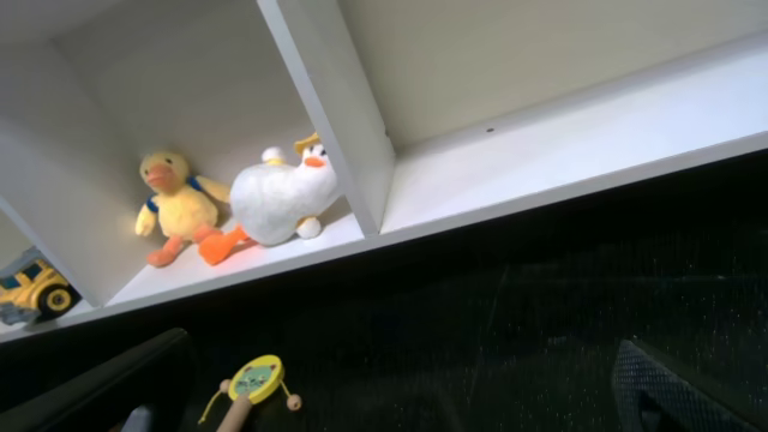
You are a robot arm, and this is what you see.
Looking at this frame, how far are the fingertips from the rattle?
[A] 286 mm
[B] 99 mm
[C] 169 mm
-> [A] 286 mm
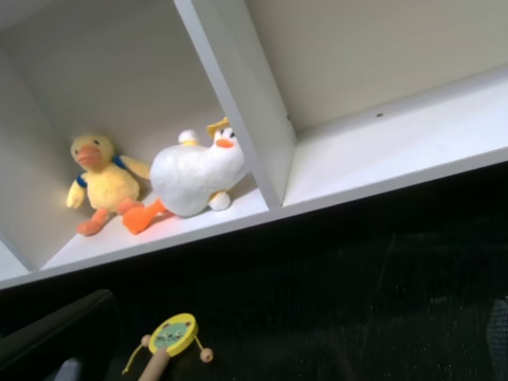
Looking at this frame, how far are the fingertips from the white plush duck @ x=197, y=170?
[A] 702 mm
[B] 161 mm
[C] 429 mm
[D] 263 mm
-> [D] 263 mm
